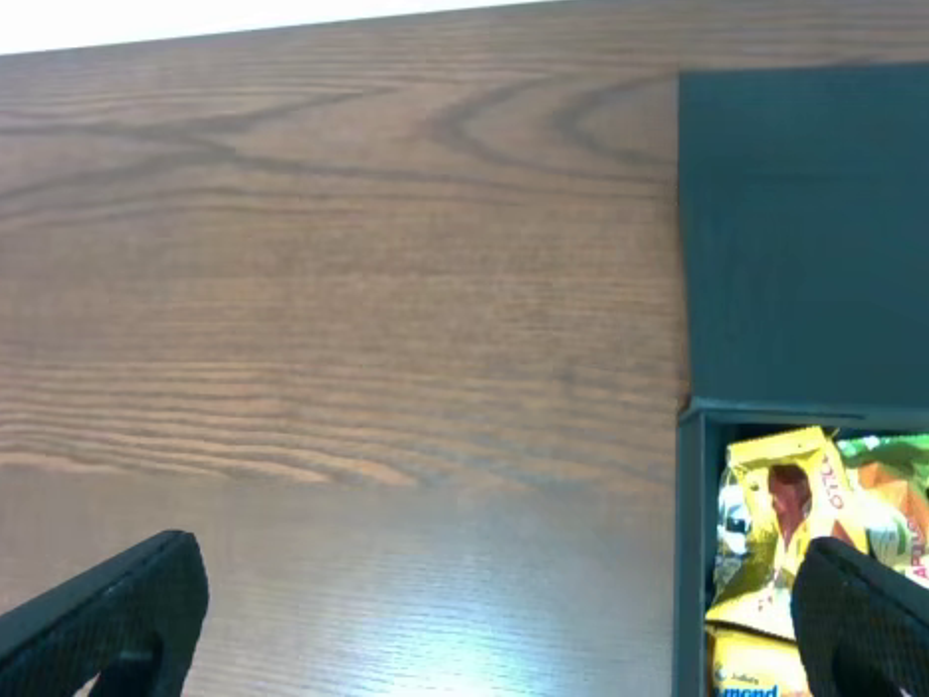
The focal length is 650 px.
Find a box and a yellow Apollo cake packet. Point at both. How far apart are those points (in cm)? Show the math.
Box: pixel (896, 313), depth ≈ 33.2 cm
Yellow Apollo cake packet: pixel (787, 501), depth ≈ 33.1 cm
Offset across the image ≈ 11.3 cm
Depth offset = 33.2 - 33.1 = 0.1 cm
Distance = √(offset across the image² + depth offset²) = √(11.3² + 0.1²) = 11.3 cm
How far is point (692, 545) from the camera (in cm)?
33.4
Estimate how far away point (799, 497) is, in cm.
33.2
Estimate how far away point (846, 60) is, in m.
0.42
